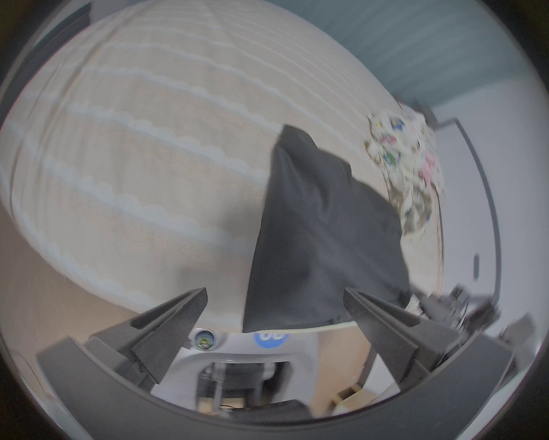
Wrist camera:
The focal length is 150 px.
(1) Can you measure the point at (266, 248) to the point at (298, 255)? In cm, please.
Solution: 3.3 cm
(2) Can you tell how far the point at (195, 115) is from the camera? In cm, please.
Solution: 13.2 cm
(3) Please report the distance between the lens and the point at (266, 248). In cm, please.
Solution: 13.3 cm
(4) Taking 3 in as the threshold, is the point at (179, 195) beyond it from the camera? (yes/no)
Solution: yes
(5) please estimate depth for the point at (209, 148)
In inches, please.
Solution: 5.3 in
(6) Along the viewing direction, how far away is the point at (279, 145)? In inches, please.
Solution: 6.1 in
